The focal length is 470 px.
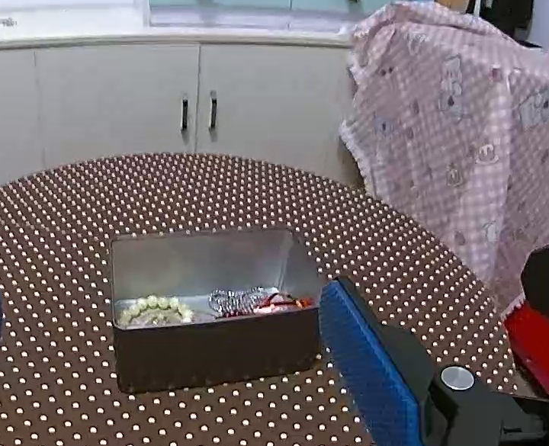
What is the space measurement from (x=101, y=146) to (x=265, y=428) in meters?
0.913

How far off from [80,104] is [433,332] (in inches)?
35.31

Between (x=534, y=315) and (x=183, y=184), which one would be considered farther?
(x=534, y=315)

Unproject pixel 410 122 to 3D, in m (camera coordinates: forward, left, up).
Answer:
(1.084, -0.334, 0.228)

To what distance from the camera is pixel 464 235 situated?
88.6 centimetres

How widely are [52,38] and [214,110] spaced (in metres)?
0.415

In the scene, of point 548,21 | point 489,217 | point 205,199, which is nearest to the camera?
point 205,199

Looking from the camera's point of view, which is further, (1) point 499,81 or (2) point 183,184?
(1) point 499,81

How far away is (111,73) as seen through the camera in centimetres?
96.2

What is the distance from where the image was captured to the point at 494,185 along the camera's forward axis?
84.5 cm

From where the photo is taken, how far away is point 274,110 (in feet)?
3.767

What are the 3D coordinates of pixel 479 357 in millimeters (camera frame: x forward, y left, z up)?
(361, -177, -115)

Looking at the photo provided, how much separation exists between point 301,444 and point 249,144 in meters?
0.961

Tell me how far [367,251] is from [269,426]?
22.8 cm

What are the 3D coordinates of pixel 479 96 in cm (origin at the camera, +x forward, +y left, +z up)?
(85.5, -41.9, 23.0)

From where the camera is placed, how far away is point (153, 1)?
3.255 ft

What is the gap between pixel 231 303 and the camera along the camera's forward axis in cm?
38.3

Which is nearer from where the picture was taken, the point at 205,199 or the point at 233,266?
the point at 233,266

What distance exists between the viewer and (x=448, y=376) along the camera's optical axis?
0.082m

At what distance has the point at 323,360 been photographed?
34.7 cm

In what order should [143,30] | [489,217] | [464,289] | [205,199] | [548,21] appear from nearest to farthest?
[464,289], [205,199], [489,217], [143,30], [548,21]

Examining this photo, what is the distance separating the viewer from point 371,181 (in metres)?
1.258

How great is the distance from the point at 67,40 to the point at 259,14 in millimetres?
487
